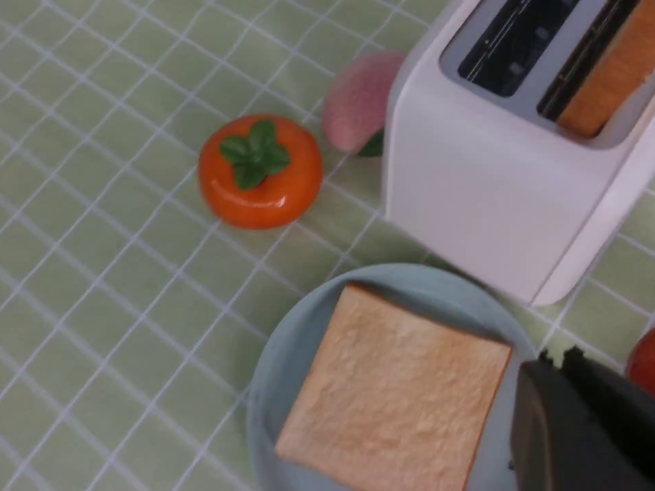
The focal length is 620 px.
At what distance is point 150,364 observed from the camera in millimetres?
452

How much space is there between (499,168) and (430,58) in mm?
69

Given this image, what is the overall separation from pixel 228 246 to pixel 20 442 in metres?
0.206

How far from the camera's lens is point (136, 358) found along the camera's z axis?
17.93 inches

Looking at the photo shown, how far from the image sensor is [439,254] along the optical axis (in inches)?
16.33

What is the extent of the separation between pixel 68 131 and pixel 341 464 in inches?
15.21

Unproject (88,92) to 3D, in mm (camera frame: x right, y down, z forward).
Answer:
(-221, -142, 574)

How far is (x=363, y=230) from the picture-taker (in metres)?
0.468

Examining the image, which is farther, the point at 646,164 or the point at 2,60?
the point at 2,60

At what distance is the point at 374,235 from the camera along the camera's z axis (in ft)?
1.526

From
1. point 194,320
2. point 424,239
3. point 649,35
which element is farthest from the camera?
point 194,320

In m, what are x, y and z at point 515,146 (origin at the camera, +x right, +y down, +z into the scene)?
(0.089, -0.047, 0.296)

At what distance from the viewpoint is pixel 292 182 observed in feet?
1.425

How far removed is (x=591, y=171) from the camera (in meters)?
0.284

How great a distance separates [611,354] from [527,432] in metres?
0.346

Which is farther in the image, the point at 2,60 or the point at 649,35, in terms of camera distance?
the point at 2,60

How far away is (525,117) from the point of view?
0.991ft

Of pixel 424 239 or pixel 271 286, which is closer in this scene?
pixel 424 239

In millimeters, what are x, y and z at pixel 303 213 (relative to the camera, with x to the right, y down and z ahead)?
(-18, -24, 454)

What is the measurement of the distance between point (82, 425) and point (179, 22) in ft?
1.226

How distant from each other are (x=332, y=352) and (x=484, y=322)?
0.341 feet

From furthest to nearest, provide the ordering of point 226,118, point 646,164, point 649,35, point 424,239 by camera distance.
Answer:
point 226,118, point 424,239, point 646,164, point 649,35

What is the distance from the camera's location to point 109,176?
20.83 inches
